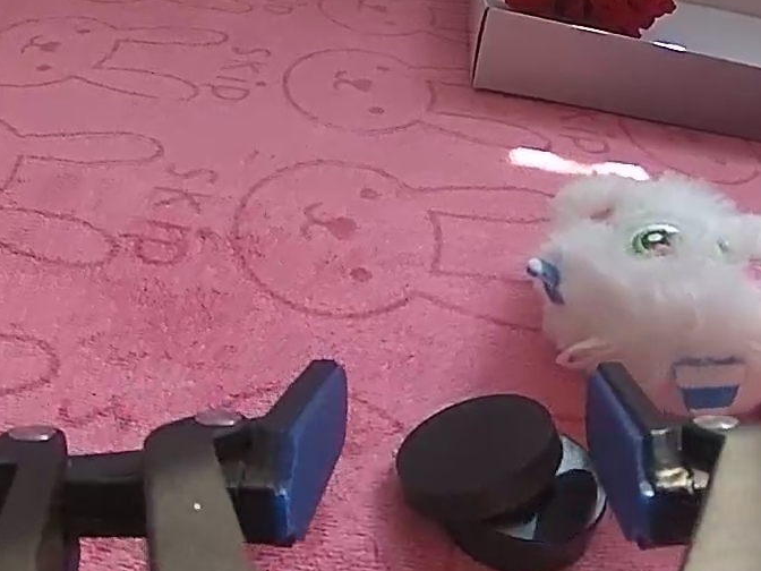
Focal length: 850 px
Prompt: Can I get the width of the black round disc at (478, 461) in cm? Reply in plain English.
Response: The estimated width of the black round disc at (478, 461) is 3.2 centimetres.

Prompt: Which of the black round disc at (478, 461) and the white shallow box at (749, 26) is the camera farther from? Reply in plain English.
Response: Of the black round disc at (478, 461) and the white shallow box at (749, 26), the more remote from the camera is the white shallow box.

